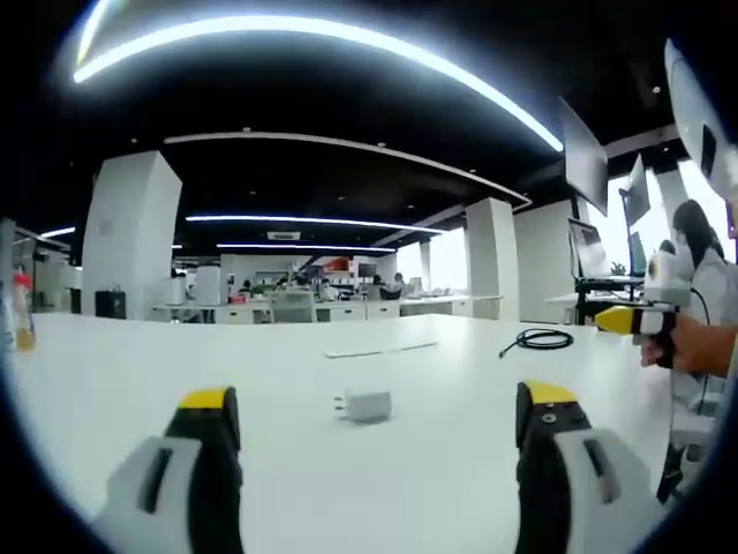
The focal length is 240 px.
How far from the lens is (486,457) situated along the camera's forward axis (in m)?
0.146

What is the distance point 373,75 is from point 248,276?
205.54 inches

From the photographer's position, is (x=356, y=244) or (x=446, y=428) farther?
(x=356, y=244)

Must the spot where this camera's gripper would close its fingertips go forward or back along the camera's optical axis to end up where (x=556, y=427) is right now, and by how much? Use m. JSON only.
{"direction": "back", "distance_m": 0.071}

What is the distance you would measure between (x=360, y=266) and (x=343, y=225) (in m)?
1.071

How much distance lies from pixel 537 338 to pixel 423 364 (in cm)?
35.7

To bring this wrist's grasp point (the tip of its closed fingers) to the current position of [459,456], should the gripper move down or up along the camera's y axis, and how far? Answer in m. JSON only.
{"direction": "down", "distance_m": 0.104}

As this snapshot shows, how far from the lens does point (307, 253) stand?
19.550 ft

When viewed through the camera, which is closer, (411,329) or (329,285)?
(411,329)

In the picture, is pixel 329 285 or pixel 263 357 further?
pixel 329 285

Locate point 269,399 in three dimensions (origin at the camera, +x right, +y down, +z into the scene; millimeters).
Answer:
(-143, 169, 278)

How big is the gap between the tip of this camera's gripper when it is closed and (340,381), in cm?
28.0

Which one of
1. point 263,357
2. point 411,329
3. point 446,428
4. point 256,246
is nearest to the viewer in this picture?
point 446,428

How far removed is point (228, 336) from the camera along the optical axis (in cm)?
69.8

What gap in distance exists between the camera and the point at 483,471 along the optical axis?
12.9cm

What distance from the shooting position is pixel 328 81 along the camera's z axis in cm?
174.6

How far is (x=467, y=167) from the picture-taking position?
11.202 ft

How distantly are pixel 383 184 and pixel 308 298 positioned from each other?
8.918 ft

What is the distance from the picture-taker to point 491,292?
4.195 metres

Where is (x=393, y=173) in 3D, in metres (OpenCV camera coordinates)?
(0.311, -1.649, 3.698)

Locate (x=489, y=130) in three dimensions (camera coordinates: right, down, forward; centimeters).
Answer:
(148.8, -187.0, 248.9)

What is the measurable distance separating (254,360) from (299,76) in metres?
2.384

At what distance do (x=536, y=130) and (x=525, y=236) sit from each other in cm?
320.1

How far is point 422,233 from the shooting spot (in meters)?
6.072

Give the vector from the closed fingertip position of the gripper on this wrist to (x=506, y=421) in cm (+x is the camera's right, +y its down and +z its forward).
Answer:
(14.3, 10.5, 7.2)

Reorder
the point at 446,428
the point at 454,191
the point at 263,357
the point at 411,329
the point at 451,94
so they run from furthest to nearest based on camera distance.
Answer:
the point at 454,191
the point at 451,94
the point at 411,329
the point at 263,357
the point at 446,428

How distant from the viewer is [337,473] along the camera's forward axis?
14.3 cm
